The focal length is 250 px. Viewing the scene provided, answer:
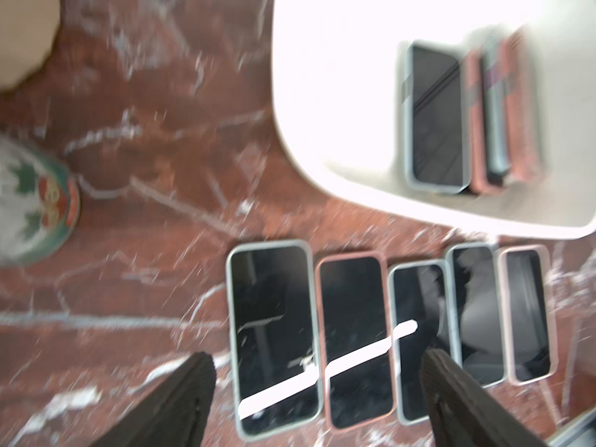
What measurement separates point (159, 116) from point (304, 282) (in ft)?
0.60

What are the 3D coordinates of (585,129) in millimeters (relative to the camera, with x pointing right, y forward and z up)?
(328, 260, 101)

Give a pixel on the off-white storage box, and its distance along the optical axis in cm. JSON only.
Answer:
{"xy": [349, 116], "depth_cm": 25.6}

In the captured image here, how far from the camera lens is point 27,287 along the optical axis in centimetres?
19.6

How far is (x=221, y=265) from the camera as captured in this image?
0.743 feet

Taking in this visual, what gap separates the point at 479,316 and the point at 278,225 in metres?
0.25

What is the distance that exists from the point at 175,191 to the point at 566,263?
1.651 ft

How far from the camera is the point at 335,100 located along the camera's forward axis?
0.833ft

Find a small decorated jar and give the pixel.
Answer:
(18, 204)

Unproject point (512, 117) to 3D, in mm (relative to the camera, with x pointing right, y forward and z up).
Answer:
(237, 257, 109)

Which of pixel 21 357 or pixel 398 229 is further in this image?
pixel 398 229

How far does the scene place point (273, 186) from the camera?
239mm

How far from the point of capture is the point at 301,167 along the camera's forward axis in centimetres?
16.3

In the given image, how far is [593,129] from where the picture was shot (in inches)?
9.95

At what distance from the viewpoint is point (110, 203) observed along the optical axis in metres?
0.21

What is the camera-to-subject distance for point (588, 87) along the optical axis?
0.849 feet

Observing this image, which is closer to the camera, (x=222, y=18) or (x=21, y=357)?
(x=21, y=357)

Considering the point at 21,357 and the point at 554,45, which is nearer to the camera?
the point at 21,357

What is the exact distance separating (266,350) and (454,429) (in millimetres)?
174
